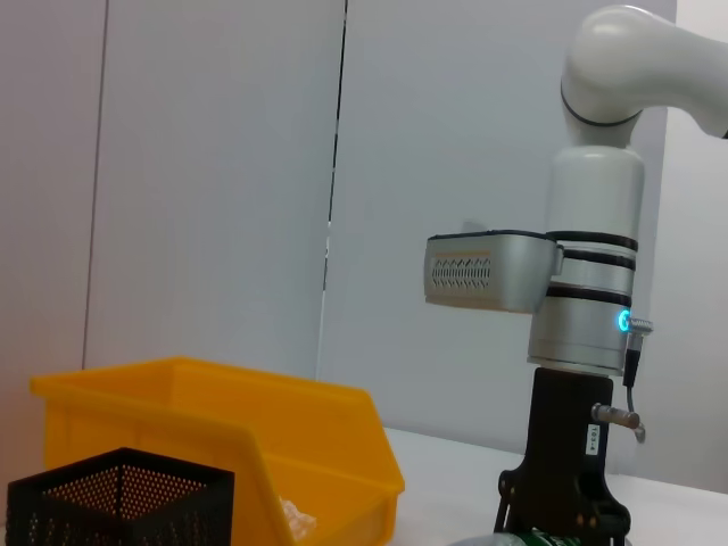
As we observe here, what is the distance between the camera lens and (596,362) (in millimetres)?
415

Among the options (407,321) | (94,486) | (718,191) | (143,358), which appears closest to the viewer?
(94,486)

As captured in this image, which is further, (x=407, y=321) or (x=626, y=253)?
(x=407, y=321)

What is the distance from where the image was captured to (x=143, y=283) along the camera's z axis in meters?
0.62

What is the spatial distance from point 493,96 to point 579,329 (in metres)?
0.50

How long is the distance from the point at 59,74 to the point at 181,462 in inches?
12.97

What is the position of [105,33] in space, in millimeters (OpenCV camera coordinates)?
(-201, -194, 561)

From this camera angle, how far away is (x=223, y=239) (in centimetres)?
72.4

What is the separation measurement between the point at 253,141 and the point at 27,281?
31.1 cm

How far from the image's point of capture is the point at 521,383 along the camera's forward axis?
83.3cm

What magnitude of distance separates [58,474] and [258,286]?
1.547 ft

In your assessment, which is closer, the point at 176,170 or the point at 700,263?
the point at 176,170

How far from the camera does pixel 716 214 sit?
2.38 meters

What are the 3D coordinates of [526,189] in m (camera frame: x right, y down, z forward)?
(0.204, -0.104, 0.832)

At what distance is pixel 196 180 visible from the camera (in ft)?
2.22

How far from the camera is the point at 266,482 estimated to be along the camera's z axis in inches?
14.61

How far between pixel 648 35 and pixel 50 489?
405 millimetres

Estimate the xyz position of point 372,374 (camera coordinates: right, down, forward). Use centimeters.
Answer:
(2.2, 13.0, 90.6)

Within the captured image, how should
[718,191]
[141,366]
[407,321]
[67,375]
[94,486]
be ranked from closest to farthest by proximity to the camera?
[94,486] < [67,375] < [141,366] < [407,321] < [718,191]

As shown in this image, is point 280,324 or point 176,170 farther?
point 280,324

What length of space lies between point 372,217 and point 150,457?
58.9 centimetres

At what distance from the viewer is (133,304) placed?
0.61 metres

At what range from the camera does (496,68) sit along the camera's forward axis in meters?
0.85
